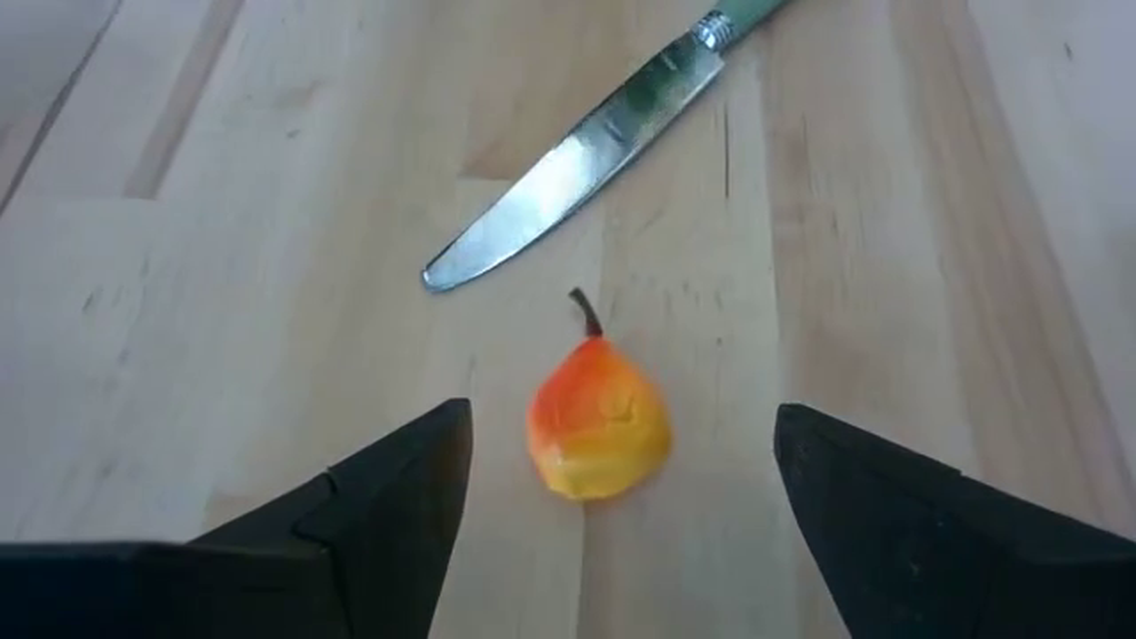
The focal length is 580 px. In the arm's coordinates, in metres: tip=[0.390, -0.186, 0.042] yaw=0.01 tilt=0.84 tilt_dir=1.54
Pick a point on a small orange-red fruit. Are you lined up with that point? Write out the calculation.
Small orange-red fruit: pixel (597, 421)
Where the gripper would land if lowered straight down: (624, 428)
Gap right in the image: about -0.005 m
Gap up in the image: about 0.002 m
Image right, in the arm's axes = (cos(yaw), sin(yaw)) = (cos(0.01), sin(0.01)) = (1.000, 0.010)
Image up, in the arm's axes = (-sin(yaw), cos(yaw)) = (-0.010, 1.000)
Move = gap right * image right + gap up * image up = -0.005 * (1.000, 0.010) + 0.002 * (-0.010, 1.000) = (-0.005, 0.002) m
Goal = tip + move = (0.390, -0.186) + (-0.005, 0.002) = (0.385, -0.184) m
Distance to move = sqrt((-0.005)^2 + 0.002^2) = 0.005 m
Lined up (within 0.02 m)? 0.005 < 0.02, so yes
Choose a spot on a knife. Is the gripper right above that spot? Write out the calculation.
Knife: pixel (577, 164)
Where the gripper would land if lowered straight down: (624, 428)
Gap right in the image: about -0.008 m
Gap up in the image: about 0.084 m
Image right, in the arm's axes = (cos(yaw), sin(yaw)) = (cos(0.01), sin(0.01)) = (1.000, 0.010)
Image up, in the arm's axes = (-sin(yaw), cos(yaw)) = (-0.010, 1.000)
Move = gap right * image right + gap up * image up = -0.008 * (1.000, 0.010) + 0.084 * (-0.010, 1.000) = (-0.009, 0.084) m
Goal = tip + move = (0.390, -0.186) + (-0.009, 0.084) = (0.381, -0.102) m
Distance to move = sqrt((-0.009)^2 + 0.084^2) = 0.084 m
Lined up (within 0.02 m)? 0.084 >= 0.02, so no
